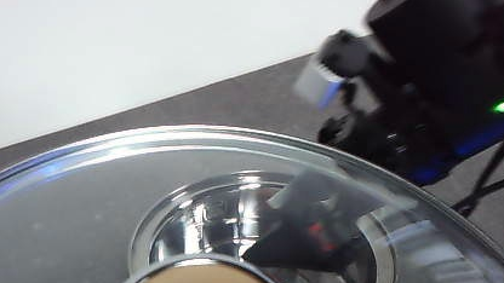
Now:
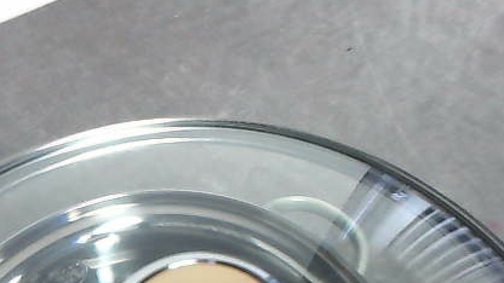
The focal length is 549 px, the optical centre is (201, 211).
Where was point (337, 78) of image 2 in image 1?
hidden
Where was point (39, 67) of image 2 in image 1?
[200, 120]
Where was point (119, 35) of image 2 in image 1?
[255, 104]
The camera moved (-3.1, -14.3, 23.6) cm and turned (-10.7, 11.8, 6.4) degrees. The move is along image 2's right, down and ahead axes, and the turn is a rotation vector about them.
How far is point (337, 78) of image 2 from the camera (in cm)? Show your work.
Same point in image 1: hidden, so can't triangulate
Estimated depth ≈ 59.1 cm
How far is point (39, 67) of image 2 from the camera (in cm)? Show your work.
Same point in image 1: (200, 120)
Lens distortion: small
Without the rotation = (200, 120) rotated by (10.7, -11.8, -6.4) degrees = (65, 13)
Shift in y = 13 - 67 = -54 px
Pixels from centre = 13 - 211 = -198 px
Depth = (focal length * move down - pixels from centre * move ahead) / shift = (549 * (-14.3) - (-198) * 23.6) / (-54) = (-7850.7 - (-4672.8)) / (-54) = -3177.9 / (-54) = 58.9 cm
